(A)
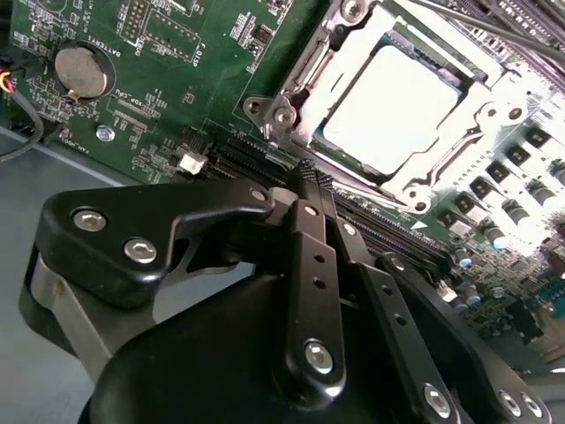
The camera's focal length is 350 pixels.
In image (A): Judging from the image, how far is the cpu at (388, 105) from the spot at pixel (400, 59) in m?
0.017
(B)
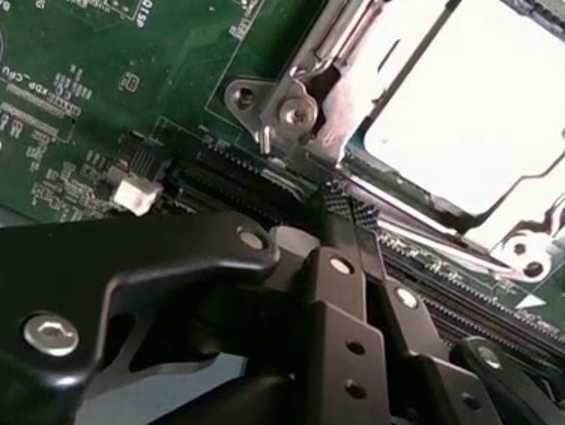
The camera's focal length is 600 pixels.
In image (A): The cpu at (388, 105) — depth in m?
0.138
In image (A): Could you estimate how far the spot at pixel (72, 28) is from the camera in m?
0.134
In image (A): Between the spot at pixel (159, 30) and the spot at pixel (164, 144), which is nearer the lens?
spot at pixel (159, 30)
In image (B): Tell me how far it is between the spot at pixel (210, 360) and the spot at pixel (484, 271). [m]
0.093
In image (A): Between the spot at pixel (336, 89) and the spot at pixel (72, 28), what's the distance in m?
0.105
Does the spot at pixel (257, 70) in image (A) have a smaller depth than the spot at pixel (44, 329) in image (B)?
no
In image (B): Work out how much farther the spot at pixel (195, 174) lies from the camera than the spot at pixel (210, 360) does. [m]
0.040
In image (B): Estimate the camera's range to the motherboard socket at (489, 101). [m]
0.137
